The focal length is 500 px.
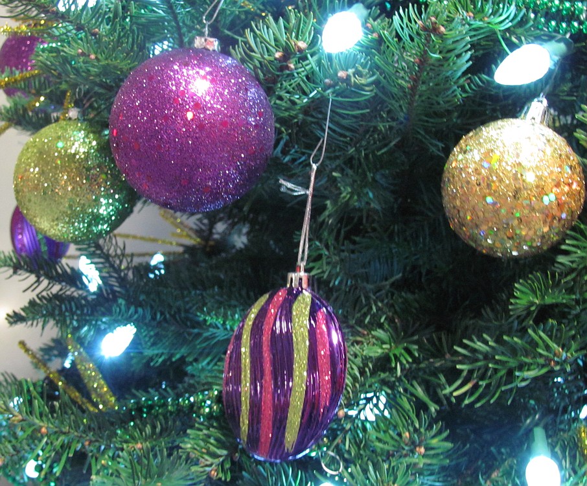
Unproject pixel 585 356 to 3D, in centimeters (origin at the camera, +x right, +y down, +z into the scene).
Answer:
(22, 8, 38)

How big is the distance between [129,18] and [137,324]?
0.27 metres

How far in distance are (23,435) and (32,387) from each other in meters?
0.04

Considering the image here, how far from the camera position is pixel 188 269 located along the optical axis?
0.55m

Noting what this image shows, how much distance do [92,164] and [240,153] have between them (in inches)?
5.0

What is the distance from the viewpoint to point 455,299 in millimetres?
461

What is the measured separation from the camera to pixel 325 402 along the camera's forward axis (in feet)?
1.03

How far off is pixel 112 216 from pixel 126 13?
16 cm

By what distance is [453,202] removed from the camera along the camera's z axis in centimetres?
32

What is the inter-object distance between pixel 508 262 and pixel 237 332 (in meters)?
0.23

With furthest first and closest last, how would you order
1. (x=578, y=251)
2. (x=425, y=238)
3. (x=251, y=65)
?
(x=425, y=238) > (x=251, y=65) > (x=578, y=251)

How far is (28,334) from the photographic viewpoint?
0.83 metres

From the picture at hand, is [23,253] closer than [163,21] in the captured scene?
No

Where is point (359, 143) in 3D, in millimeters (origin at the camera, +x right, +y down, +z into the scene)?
(53, -80, 404)

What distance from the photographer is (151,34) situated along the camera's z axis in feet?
1.30

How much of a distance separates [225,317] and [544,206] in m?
0.27

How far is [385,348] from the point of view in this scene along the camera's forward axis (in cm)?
37

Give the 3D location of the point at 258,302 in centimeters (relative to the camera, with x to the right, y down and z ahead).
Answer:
(-2, 4, 34)

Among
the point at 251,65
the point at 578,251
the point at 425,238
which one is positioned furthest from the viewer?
the point at 425,238

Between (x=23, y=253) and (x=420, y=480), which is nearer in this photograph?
(x=420, y=480)

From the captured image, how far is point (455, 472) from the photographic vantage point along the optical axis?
38 cm

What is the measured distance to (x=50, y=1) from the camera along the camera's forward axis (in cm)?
33

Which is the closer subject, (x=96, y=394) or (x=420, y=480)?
(x=420, y=480)
